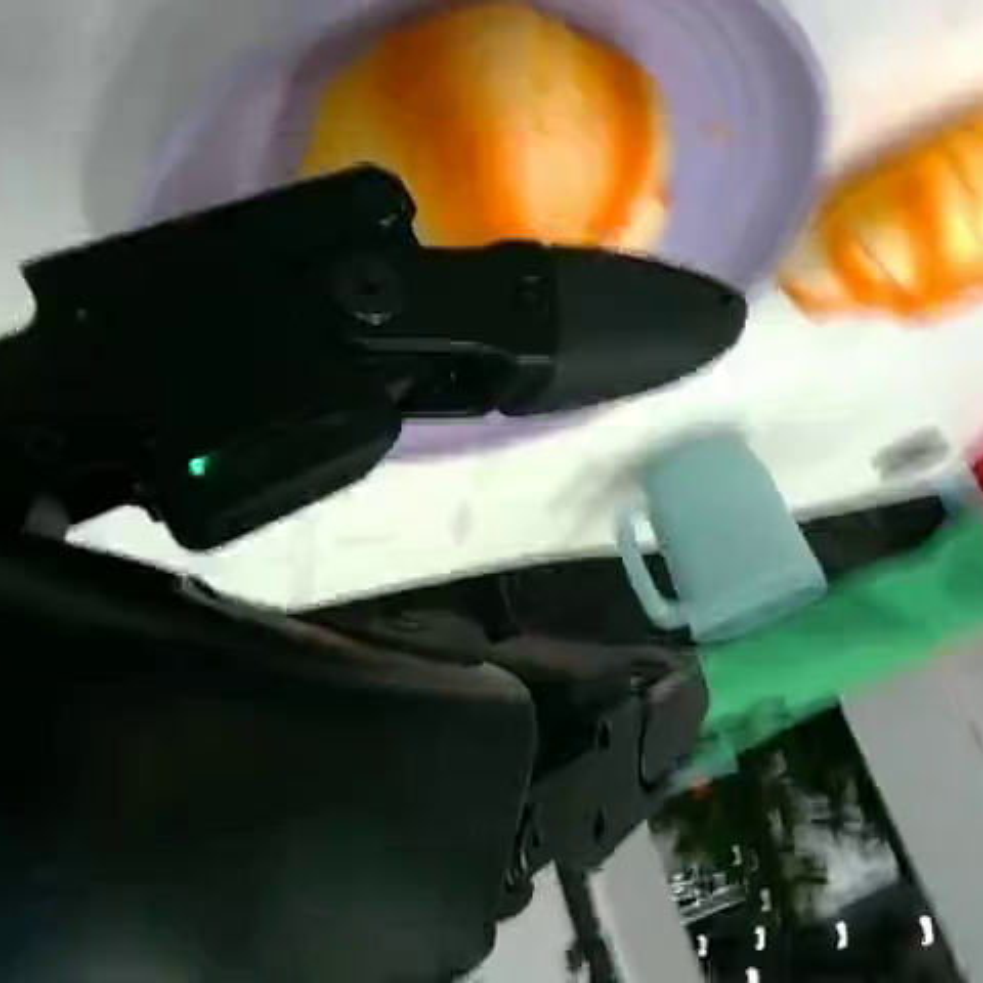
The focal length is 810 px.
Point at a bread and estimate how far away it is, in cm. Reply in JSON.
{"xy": [519, 127], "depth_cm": 17.6}
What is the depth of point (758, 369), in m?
0.399
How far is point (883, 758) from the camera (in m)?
2.528
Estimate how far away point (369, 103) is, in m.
0.179
